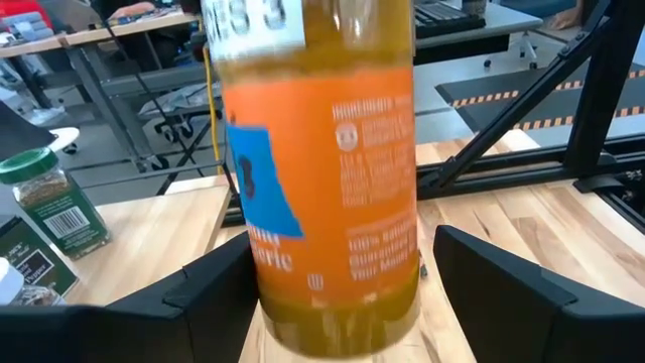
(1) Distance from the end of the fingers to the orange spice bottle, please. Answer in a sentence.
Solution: The fingertips are 48 mm from the orange spice bottle.
